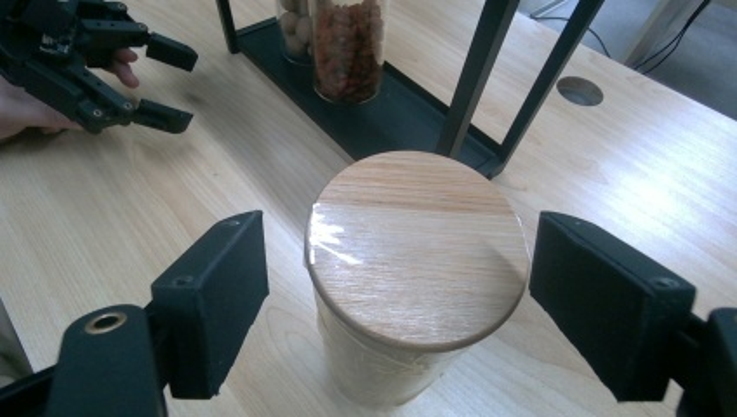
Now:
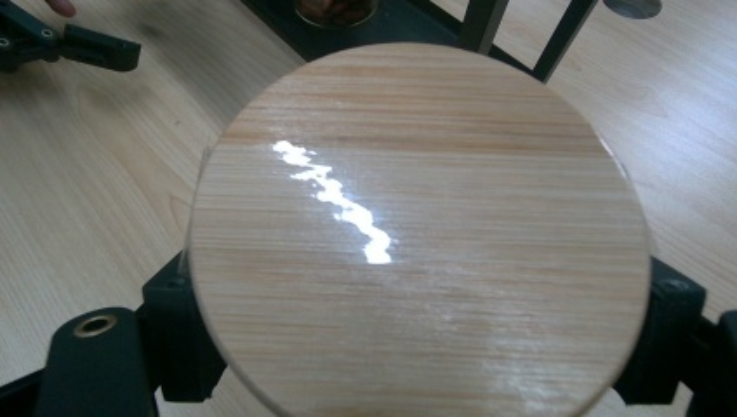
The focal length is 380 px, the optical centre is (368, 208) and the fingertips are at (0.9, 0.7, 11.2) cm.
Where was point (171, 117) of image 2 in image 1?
[210, 170]
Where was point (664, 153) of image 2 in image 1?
[605, 213]
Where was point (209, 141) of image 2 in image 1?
[242, 191]
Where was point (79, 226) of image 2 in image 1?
[133, 256]
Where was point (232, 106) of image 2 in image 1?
[260, 163]
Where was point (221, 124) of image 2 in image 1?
[252, 177]
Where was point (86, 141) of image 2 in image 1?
[139, 187]
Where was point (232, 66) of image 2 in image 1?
[260, 131]
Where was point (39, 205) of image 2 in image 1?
[100, 238]
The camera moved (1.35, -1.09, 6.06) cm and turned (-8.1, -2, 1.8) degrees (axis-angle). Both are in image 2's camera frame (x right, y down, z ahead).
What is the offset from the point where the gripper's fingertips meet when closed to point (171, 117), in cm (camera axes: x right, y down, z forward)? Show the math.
Match in image 1: (210, 170)
Lens distortion: small
Corrected for the turn = (210, 170) rotated by (8.1, 2, -1.8) degrees = (220, 120)
Parallax in x = 220 − 171 = 49 px
Pixels from centre = 220 − 368 = -148 px
Depth = (focal length × move right − pixels from centre × move ahead) ÷ parallax = (380 × 1.35 − (-148) × 6.06) ÷ 49 = (513 − (-896.88)) ÷ 49 = 1409.88 ÷ 49 = 28.8 cm
Right of the camera ≈ -15.1 cm
Down from the camera ≈ -7.0 cm
From the fingertips = (right, down, depth) − fingertips = (-15.1, -7.0, 28.8) − (0.9, 0.7, 11.2) = (-16.0, -7.7, 17.6) cm
Between the fingers? no
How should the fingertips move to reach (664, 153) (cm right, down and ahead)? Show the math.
Match in image 1: (605, 213)
Lens distortion: small
Corrected for the turn = (605, 213) rotated by (8.1, 2, -1.8) degrees = (625, 151)
Parallax in x = 625 − 664 = -39 px
Pixels from centre = 625 − 368 = 257 px
Depth = (focal length × move right − pixels from centre × move ahead) ÷ parallax = (380 × 1.35 − 257 × 6.06) ÷ (-39) = (513 − 1557.42) ÷ (-39) = -1044.42 ÷ (-39) = 26.8 cm
Right of the camera ≈ 21.1 cm
Down from the camera ≈ -3.9 cm
From the fingertips = (right, down, depth) − fingertips = (21.1, -3.9, 26.8) − (0.9, 0.7, 11.2) = (20.2, -4.6, 15.6) cm
Between the fingers? no
